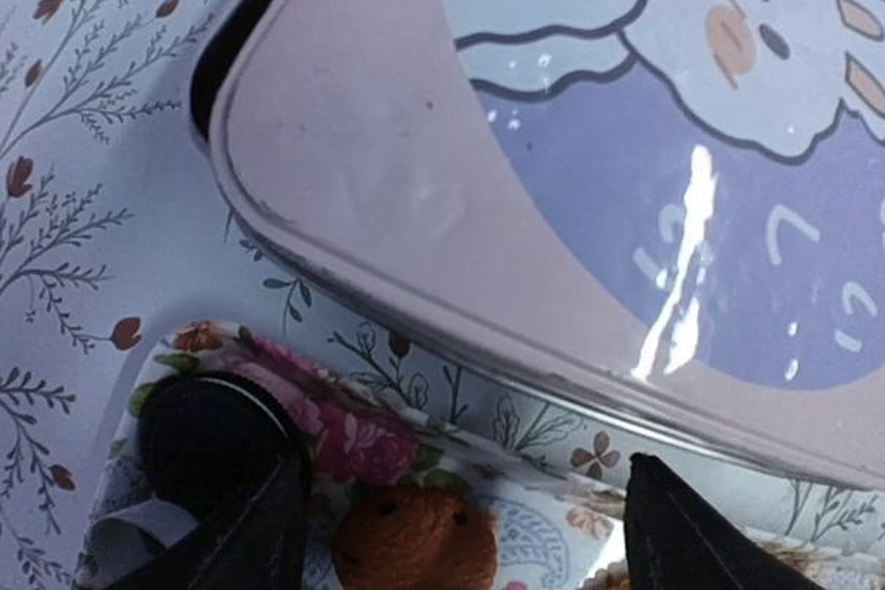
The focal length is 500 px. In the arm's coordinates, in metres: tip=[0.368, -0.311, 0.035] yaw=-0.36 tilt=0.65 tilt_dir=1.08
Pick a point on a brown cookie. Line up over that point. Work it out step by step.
Brown cookie: pixel (406, 538)
Spot straight below the gripper: (455, 457)
Offset right in the image ≈ -0.012 m
Offset up in the image ≈ -0.021 m
Image right, in the arm's axes = (cos(yaw), sin(yaw)) = (cos(-0.36), sin(-0.36)) = (0.936, -0.352)
Image up, in the arm's axes = (-sin(yaw), cos(yaw)) = (0.352, 0.936)
Move = offset right · image right + offset up · image up = -0.012 · (0.936, -0.352) + (-0.021) · (0.352, 0.936) = (-0.019, -0.015) m
New position = tip + move = (0.368, -0.311) + (-0.019, -0.015) = (0.349, -0.326) m
Length of the move = √((-0.019)² + (-0.015)²) = 0.024 m
Lined up to begin with (within 0.02 m)? 0.024 ≥ 0.02, so no
